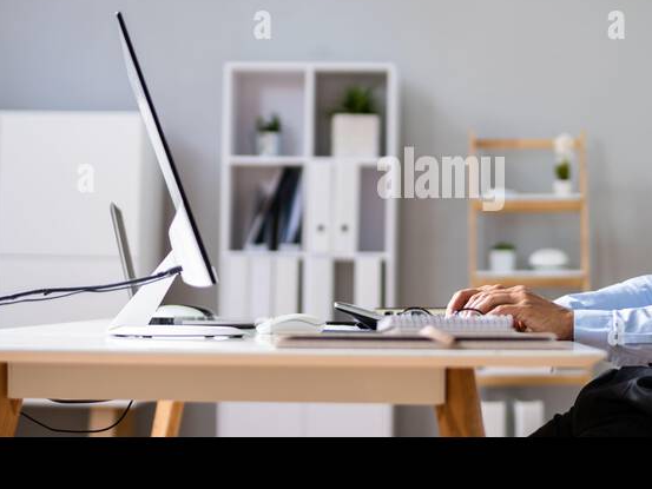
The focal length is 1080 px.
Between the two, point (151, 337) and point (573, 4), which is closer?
point (151, 337)

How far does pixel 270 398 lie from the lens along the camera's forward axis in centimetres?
138

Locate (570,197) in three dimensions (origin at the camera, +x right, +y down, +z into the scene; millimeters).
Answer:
(865, -167, 3766)

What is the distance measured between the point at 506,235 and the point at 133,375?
2.82m

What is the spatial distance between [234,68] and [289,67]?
0.71ft

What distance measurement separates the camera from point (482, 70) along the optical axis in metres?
4.09

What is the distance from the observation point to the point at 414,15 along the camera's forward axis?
163 inches

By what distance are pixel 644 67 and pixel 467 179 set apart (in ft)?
2.63

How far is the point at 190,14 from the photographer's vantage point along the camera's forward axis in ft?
13.9

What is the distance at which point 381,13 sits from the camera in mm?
4142

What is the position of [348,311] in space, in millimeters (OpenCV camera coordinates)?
(35, 101, 1633)

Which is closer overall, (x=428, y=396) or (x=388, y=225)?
(x=428, y=396)

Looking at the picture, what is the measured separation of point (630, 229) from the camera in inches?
158

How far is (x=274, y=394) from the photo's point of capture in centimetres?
139

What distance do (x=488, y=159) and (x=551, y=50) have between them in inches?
19.2

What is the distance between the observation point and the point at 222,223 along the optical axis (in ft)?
12.8

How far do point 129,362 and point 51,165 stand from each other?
2.69 m

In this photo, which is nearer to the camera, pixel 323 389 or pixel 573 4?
pixel 323 389

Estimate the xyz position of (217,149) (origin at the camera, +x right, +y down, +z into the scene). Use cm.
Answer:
(-41, -37, 420)

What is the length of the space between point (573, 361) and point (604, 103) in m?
3.04

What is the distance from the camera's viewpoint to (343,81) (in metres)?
4.10
